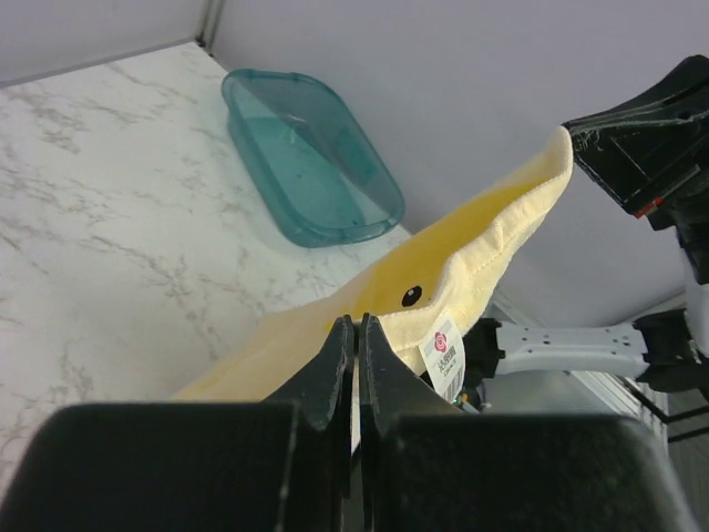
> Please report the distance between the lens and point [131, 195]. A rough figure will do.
Approx. 62 cm
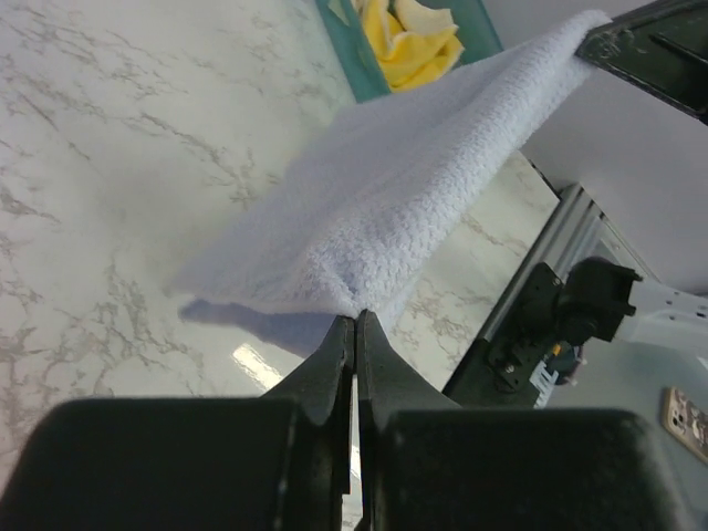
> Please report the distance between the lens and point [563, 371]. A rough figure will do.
Approx. 61 cm
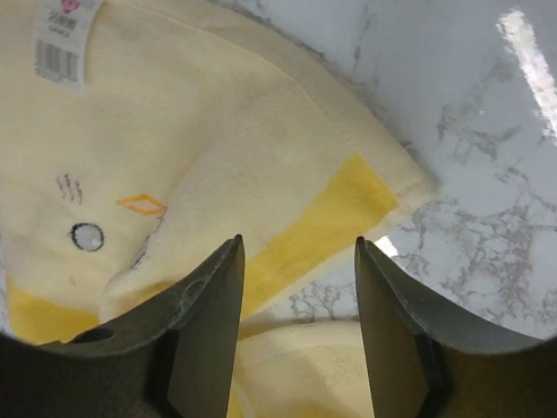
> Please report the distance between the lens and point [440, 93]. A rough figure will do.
Approx. 17 cm
